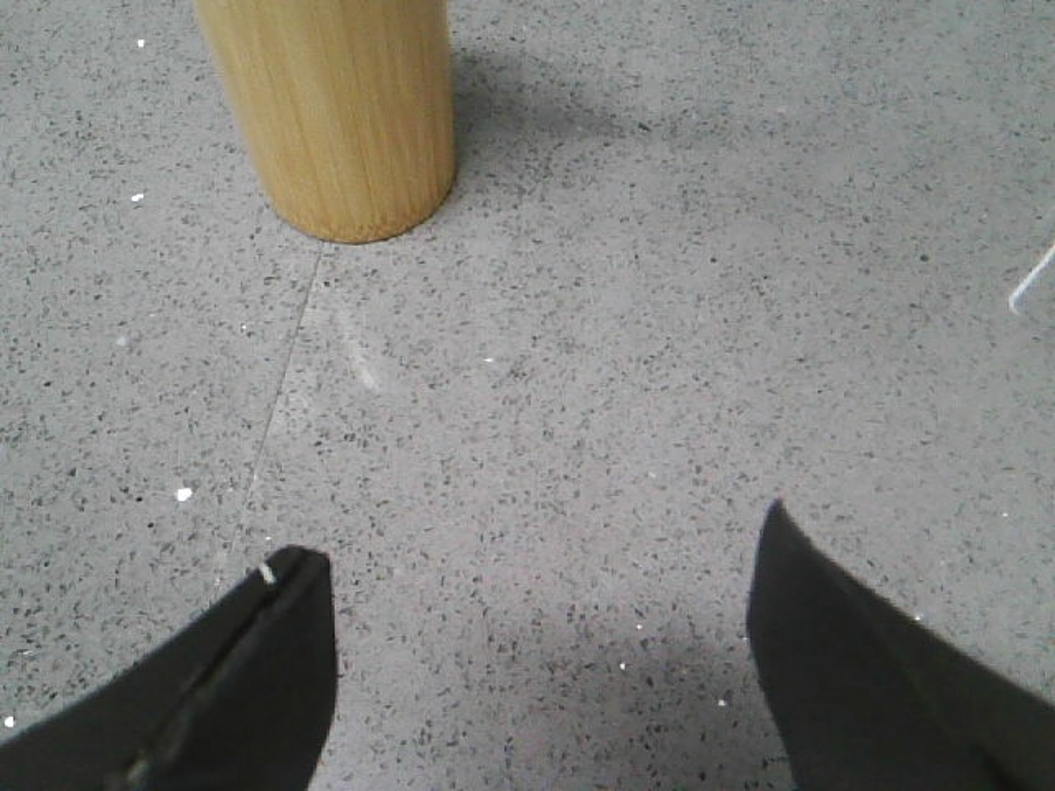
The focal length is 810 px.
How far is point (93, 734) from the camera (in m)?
0.07
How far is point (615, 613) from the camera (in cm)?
25.5
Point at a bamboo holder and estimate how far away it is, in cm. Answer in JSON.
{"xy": [338, 107], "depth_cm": 26.2}
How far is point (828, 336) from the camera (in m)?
0.31
